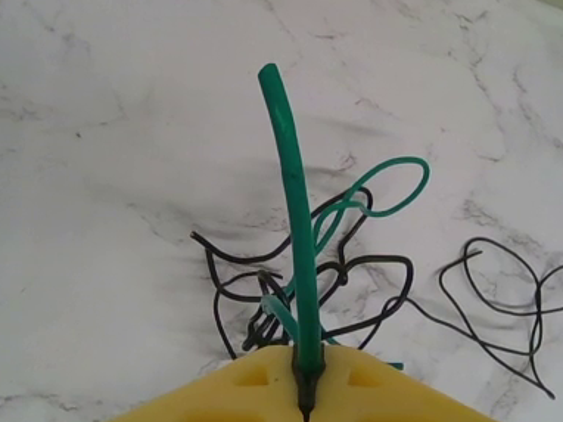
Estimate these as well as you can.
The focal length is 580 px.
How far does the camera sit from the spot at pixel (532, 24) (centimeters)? That's 38.9 cm.
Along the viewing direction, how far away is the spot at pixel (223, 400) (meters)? Maybe 0.075 m.
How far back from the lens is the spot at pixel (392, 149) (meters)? I'd estimate 0.321 m.
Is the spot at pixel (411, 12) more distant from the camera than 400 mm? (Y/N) N
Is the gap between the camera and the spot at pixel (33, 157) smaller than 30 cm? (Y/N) Y
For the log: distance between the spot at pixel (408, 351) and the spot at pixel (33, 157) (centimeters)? That's roughly 20.6 cm.
